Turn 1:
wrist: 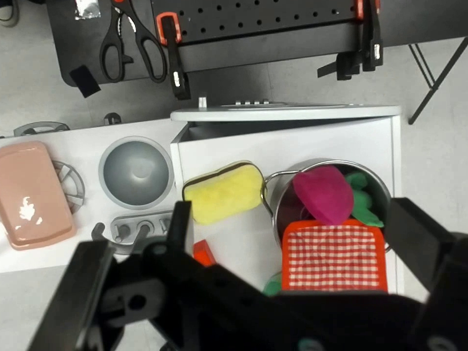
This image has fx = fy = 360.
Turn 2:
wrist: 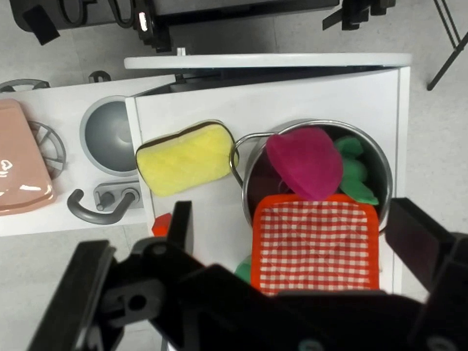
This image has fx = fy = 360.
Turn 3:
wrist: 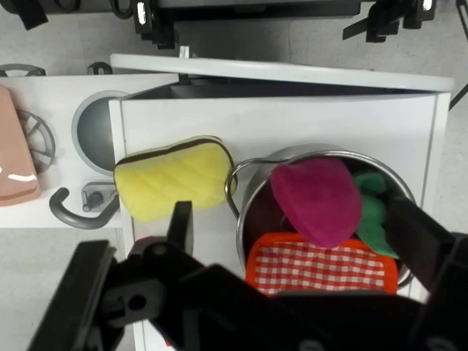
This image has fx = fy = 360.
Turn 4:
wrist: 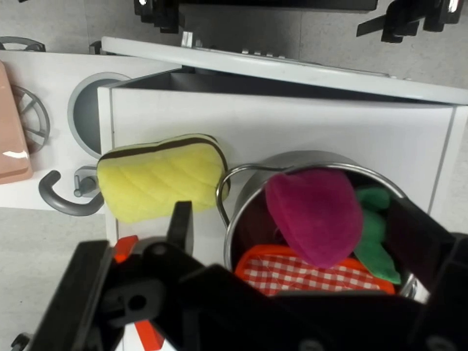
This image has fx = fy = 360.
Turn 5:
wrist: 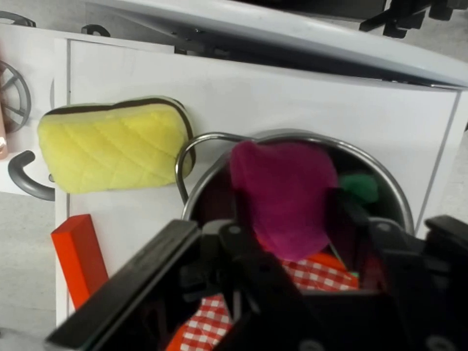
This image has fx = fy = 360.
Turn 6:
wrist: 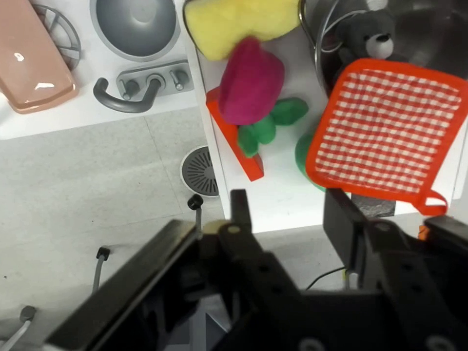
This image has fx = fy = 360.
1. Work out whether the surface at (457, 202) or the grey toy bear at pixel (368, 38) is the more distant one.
The more distant is the surface at (457, 202).
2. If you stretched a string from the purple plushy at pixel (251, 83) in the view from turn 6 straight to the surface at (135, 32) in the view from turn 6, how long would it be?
That's roughly 51.3 cm.
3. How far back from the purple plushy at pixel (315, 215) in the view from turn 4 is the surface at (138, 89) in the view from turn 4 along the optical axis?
6.2 cm more distance.
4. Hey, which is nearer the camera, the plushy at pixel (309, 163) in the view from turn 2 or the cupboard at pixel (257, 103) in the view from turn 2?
The plushy is closer to the camera.
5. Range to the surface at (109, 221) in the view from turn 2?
I'd estimate 61.4 cm.
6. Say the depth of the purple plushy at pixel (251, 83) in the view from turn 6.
Roughly 25.4 cm.
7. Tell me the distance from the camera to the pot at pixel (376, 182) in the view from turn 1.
It's 35.6 cm away.
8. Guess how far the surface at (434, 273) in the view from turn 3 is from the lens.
The surface at (434, 273) in the view from turn 3 sits about 13.0 cm away.
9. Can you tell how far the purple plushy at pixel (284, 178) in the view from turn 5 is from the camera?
It's roughly 16.2 cm from the lens.
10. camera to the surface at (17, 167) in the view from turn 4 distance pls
66.0 cm or so.
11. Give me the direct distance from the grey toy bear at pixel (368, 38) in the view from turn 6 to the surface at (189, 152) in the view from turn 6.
~108.6 cm
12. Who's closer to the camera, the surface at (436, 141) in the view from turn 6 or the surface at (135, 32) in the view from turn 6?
The surface at (436, 141) in the view from turn 6, by the look of it.
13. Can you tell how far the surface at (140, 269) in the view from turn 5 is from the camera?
It's about 10.3 cm away.
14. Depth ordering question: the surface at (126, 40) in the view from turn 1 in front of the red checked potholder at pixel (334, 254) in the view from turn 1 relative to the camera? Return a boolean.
False
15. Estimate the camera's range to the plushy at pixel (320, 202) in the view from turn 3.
Depth: 21.4 cm.
